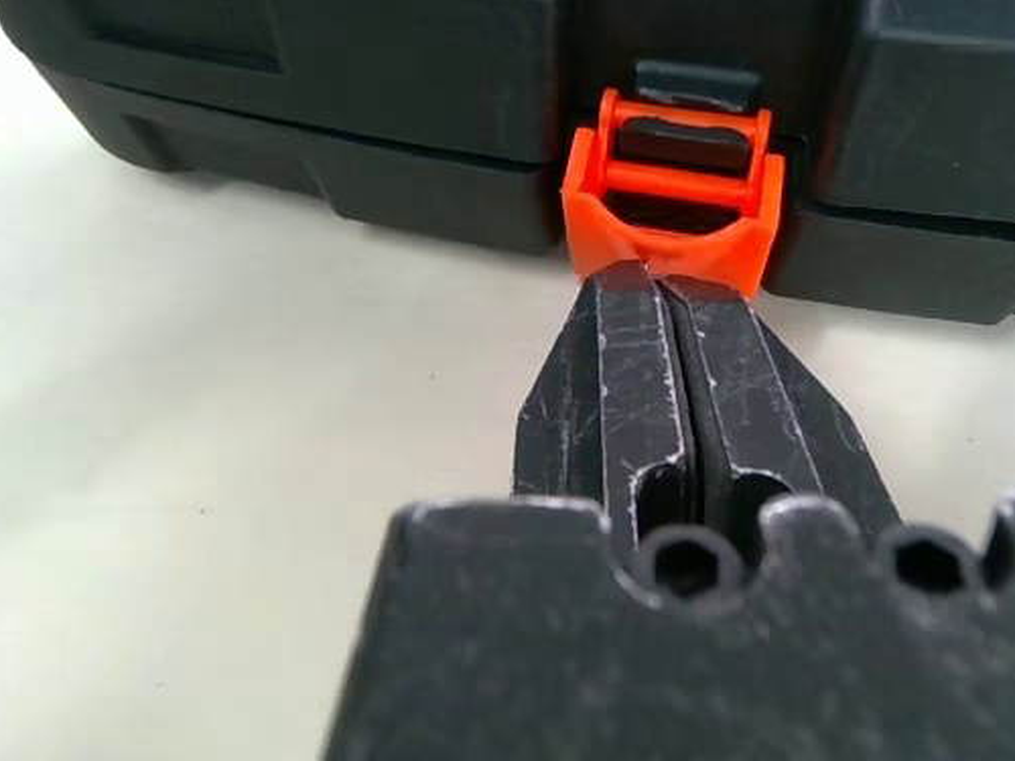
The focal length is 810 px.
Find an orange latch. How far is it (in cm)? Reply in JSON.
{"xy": [618, 197], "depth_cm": 11.0}
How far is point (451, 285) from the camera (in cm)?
13.9
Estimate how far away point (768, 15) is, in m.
0.101
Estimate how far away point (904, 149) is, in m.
0.100
